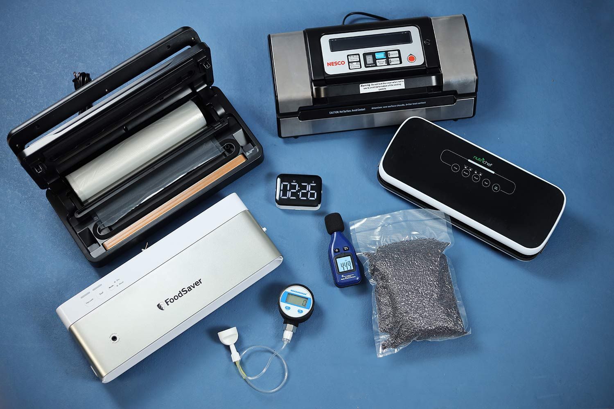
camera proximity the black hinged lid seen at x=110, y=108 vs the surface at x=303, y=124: the black hinged lid seen at x=110, y=108
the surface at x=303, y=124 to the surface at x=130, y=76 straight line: 0.4 meters
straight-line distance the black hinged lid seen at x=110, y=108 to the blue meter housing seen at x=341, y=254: 0.5 meters
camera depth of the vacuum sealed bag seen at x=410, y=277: 1.5 meters
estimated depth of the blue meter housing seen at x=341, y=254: 1.5 meters
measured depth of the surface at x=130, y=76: 1.4 meters
